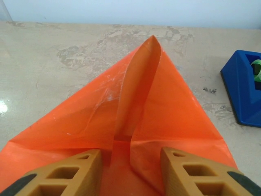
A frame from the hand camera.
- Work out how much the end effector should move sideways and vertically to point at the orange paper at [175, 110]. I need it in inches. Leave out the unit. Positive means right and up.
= (1.0, 1.0)
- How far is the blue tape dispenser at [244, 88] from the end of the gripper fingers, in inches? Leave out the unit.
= 12.0
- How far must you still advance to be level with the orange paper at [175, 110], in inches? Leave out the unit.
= 0.4
